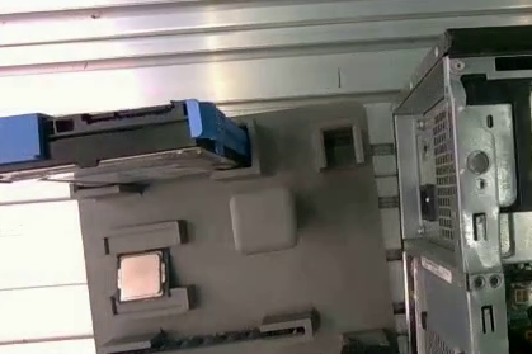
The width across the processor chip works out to 1.3 inches.
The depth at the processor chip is 14.0 inches.
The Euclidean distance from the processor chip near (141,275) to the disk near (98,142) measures 6.4 inches.
